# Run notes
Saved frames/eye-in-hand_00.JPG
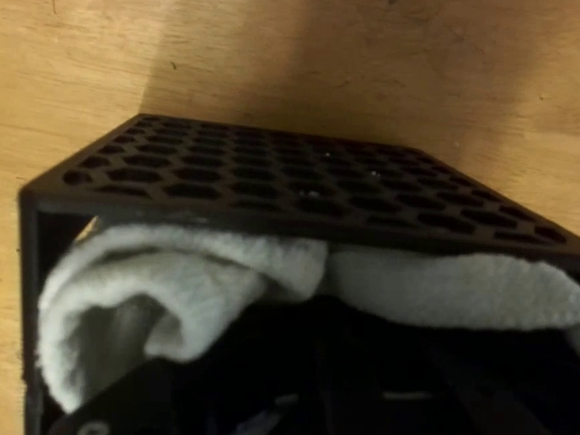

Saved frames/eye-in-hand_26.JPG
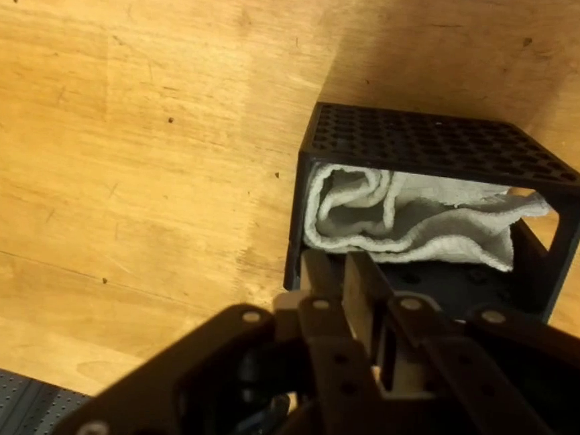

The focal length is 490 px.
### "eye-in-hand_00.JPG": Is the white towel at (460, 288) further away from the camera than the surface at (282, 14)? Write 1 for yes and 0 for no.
0

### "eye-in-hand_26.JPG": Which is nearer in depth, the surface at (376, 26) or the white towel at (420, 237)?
The white towel at (420, 237)

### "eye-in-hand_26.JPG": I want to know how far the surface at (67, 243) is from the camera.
43.4 centimetres

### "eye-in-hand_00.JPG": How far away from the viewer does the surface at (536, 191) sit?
25.7 centimetres

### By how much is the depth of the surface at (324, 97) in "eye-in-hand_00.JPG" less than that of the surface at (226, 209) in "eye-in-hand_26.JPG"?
17.1 centimetres

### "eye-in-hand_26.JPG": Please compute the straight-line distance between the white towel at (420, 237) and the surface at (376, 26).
15.1 centimetres

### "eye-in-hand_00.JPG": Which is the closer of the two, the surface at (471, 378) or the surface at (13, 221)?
The surface at (471, 378)

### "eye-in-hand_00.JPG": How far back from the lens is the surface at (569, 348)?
11.0 centimetres

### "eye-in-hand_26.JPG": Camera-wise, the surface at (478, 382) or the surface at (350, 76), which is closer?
The surface at (478, 382)

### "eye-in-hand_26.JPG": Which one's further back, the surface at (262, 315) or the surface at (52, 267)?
The surface at (52, 267)

